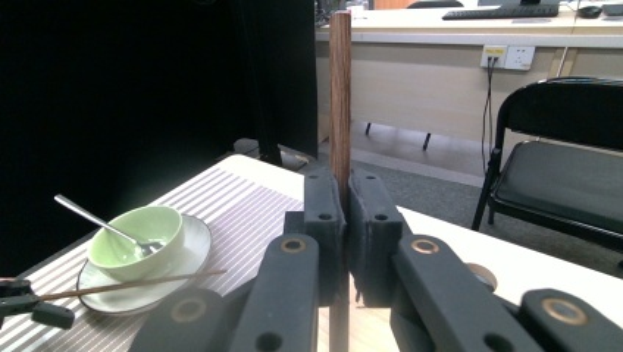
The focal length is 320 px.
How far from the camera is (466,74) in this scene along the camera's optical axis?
1.354 metres

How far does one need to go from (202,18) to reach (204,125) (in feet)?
1.703

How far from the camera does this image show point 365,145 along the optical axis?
207.3 centimetres

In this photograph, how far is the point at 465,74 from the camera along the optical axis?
136.0 centimetres

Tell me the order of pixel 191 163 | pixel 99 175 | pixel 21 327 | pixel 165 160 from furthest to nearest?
1. pixel 191 163
2. pixel 165 160
3. pixel 99 175
4. pixel 21 327

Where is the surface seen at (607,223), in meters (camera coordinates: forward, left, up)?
(0.749, -0.701, -0.116)

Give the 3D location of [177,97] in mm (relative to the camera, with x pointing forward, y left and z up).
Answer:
(1512, 635, 368)

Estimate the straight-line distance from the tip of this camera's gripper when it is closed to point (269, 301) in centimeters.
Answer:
6.1

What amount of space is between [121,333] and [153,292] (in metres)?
0.057

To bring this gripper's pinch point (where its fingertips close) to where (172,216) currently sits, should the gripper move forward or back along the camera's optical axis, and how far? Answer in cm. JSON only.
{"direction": "forward", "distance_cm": 35.1}

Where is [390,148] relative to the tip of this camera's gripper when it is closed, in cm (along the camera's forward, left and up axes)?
(190.0, -49.0, 17.0)

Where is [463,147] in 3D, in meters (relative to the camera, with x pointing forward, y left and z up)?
(1.912, -0.918, 0.165)

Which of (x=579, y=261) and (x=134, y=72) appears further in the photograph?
(x=134, y=72)

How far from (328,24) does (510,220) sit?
130.1 centimetres

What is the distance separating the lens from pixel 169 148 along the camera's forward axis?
61.23 inches

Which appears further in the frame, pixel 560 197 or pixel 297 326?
pixel 560 197

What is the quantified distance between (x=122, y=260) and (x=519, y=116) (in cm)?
86.6

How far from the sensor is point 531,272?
0.393 meters

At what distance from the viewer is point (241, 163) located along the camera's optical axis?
0.712 m

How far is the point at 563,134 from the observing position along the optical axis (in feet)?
2.408

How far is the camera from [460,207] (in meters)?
1.483

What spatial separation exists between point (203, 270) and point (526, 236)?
1.283 meters

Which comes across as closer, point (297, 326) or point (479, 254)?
point (297, 326)

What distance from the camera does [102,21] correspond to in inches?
46.39

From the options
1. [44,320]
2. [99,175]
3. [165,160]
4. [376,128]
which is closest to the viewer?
[44,320]

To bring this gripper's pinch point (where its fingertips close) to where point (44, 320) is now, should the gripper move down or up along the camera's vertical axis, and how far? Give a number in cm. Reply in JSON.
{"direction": "down", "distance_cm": 15.3}

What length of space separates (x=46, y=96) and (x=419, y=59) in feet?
4.855
